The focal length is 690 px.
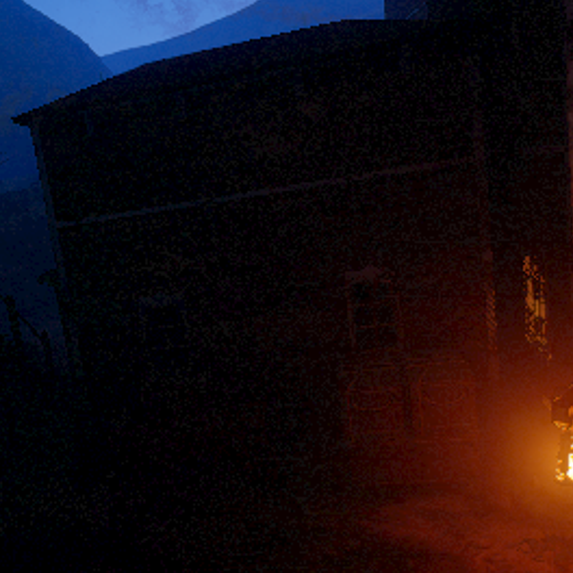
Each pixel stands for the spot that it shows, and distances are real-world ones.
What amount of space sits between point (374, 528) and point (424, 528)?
0.70m

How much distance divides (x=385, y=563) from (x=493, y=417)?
5.28m

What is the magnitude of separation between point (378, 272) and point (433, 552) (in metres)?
5.21

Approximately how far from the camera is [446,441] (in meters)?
11.4

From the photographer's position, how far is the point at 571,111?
981cm

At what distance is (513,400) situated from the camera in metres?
14.7

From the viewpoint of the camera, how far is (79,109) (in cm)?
1282

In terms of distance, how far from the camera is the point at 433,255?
13.1m

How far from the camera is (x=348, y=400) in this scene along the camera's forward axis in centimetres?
1138

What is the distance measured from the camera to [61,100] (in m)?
13.3

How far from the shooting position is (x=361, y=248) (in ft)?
43.2

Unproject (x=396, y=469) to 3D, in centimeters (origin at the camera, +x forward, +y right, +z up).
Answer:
(1159, 170, -304)

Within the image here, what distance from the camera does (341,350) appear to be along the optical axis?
1348cm

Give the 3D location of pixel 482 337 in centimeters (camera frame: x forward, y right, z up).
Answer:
(1329, 340, -100)

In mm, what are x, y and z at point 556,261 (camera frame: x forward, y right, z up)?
(10953, 3774, 283)
